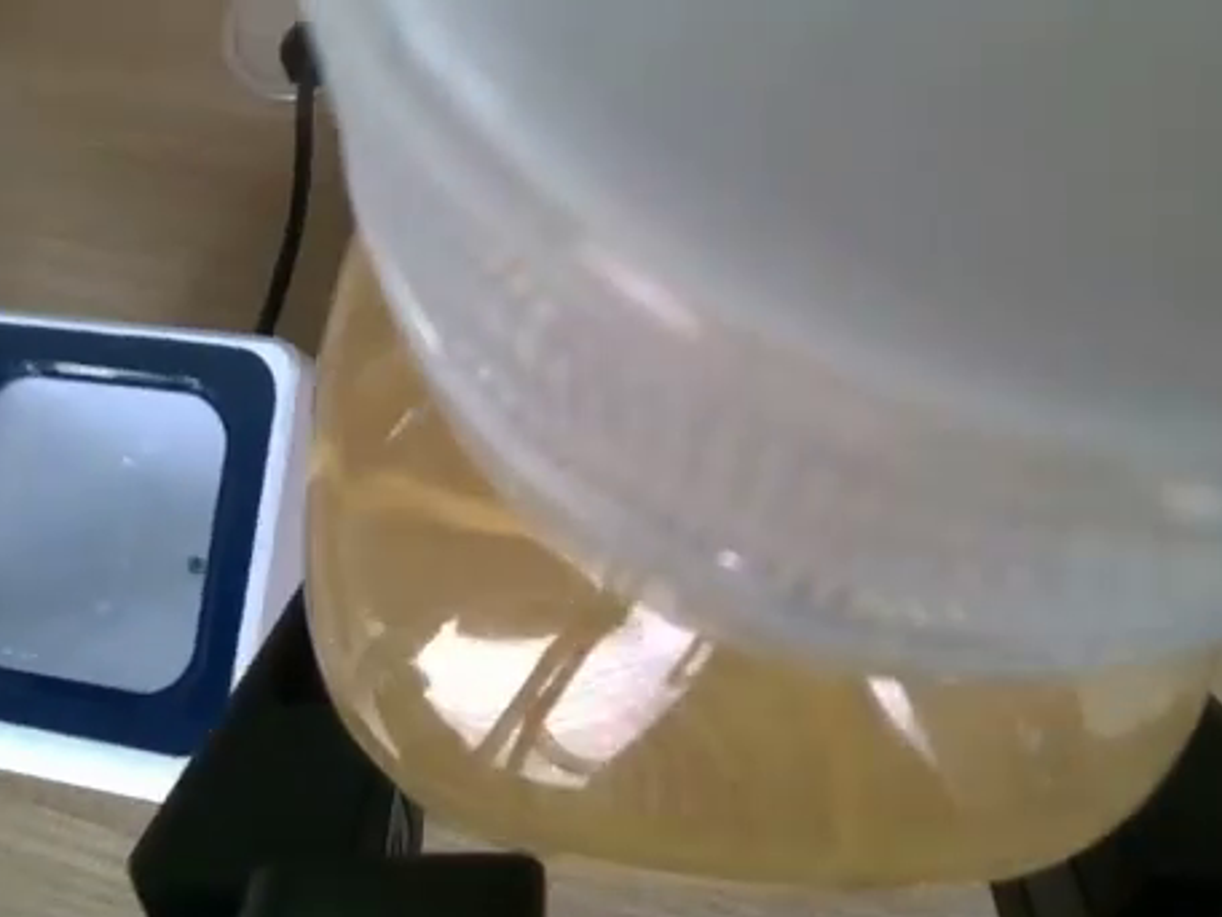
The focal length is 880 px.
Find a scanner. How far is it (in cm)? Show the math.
Position in the image: (87, 564)
Endpoints: (62, 780), (145, 329)
Span in pixels = sqrt((145 - 62)^2 + (780 - 329)^2) = 459 px
Real span: about 9.8 cm
Distance from the camera = focal length * real span / span in pixels = 880 * 9.8 / 459 = 18.8 cm
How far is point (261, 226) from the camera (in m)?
0.277
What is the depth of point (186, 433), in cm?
18.8
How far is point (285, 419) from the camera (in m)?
0.186
